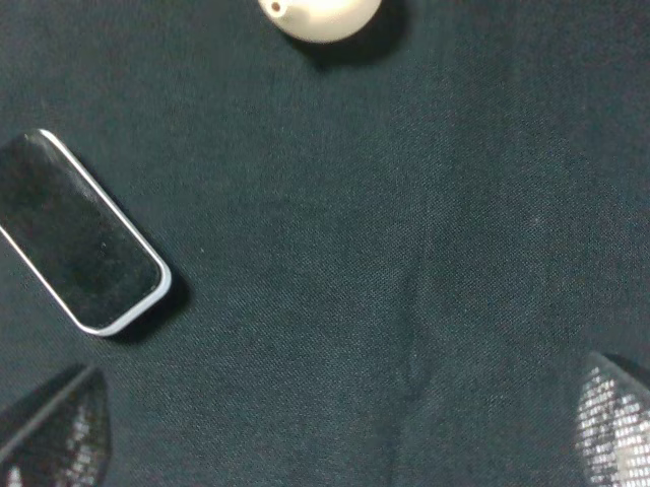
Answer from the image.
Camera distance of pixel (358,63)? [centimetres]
42.6 cm
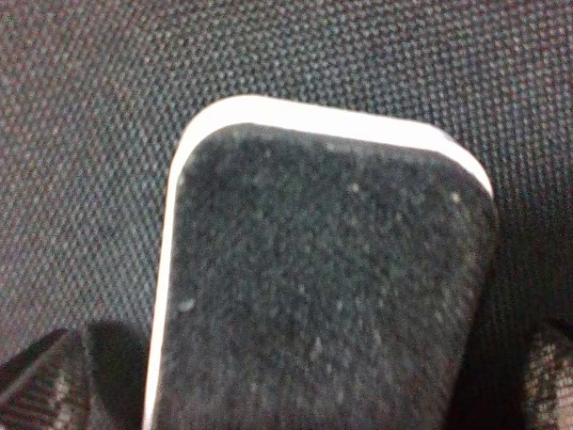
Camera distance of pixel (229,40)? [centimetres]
11.1 cm
